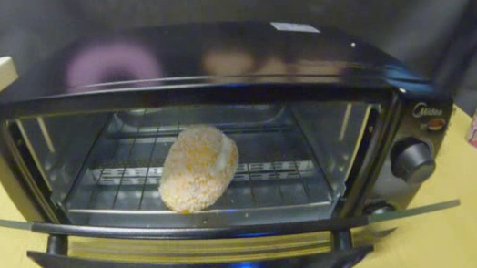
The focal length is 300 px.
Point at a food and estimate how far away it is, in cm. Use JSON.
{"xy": [198, 168], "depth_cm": 21.9}
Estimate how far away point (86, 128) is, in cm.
29.5
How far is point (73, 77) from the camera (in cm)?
18.7
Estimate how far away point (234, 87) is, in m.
0.158
